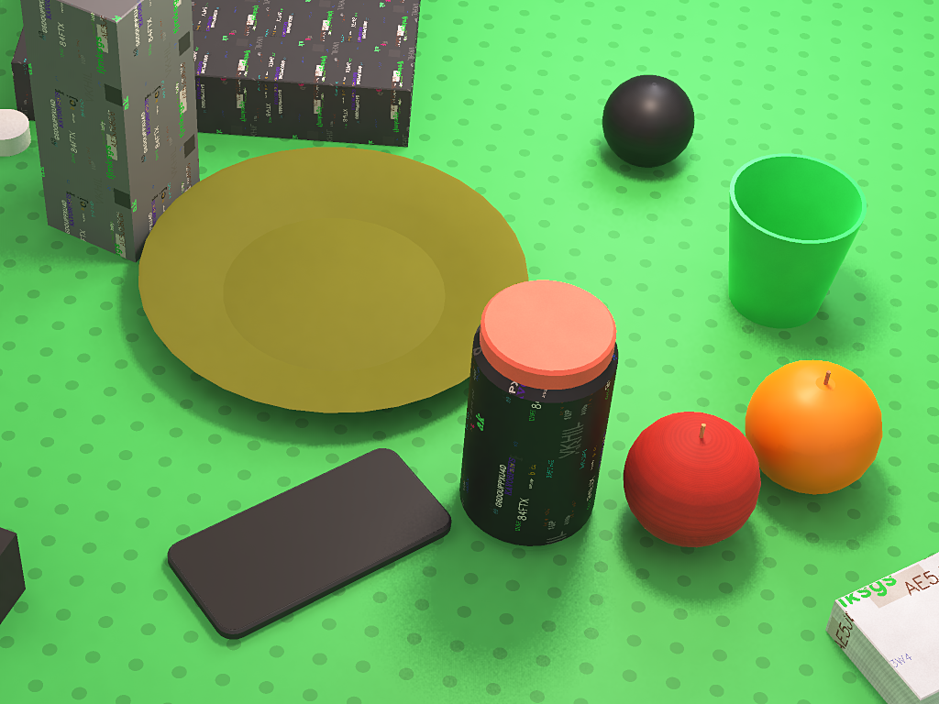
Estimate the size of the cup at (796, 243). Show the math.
Actual size ≈ 11.5 cm
Edges: (796, 326), (798, 154)
Size in pixels = √((798 - 796)² + (326 - 154)²) = 172 px
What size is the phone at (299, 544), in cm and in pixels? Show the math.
Actual size ≈ 15.9 cm
Edges: (192, 598), (423, 483)
Size in pixels = √((423 - 192)² + (598 - 483)²) = 258 px
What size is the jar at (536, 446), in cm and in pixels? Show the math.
Actual size ≈ 16.3 cm
Edges: (527, 546), (552, 281)
Size in pixels = √((552 - 527)² + (546 - 281)²) = 266 px
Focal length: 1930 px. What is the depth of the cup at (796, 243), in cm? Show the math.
Depth = focal length × actual size / size in pixels = 1930 × 11.5 / 172 = 129.0 cm
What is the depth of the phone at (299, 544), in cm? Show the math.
Depth = focal length × actual size / size in pixels = 1930 × 15.9 / 258 = 118.9 cm
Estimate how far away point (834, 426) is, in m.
1.141
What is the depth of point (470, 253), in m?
1.313
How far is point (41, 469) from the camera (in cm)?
116.9
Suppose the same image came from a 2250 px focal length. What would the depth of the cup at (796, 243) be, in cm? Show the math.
Depth = focal length × actual size / size in pixels = 2250 × 11.5 / 172 = 150.4 cm
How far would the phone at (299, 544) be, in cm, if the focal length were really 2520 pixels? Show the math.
Depth = focal length × actual size / size in pixels = 2520 × 15.9 / 258 = 155.3 cm
